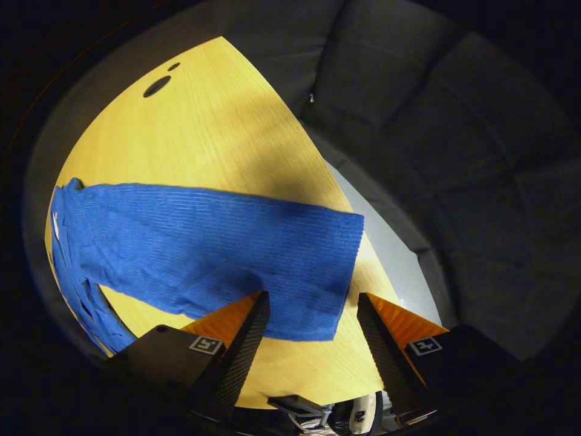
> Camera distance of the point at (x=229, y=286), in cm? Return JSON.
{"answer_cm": 14.3}
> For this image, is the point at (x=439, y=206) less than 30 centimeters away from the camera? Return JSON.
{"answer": false}
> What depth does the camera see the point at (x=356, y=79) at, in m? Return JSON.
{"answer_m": 0.378}
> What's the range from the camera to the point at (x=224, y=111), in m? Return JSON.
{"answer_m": 0.142}
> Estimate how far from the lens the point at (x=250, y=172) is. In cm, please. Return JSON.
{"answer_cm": 14.1}
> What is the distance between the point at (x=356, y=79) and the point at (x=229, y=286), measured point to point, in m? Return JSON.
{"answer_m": 0.593}
